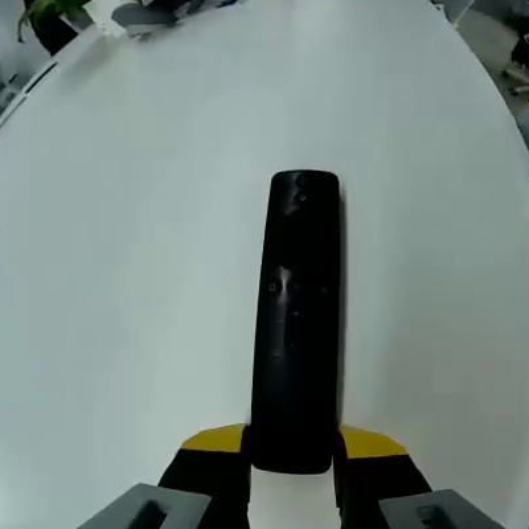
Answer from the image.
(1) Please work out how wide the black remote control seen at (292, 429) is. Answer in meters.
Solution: About 0.035 meters.
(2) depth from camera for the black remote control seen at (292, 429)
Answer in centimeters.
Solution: About 10.4 centimeters.
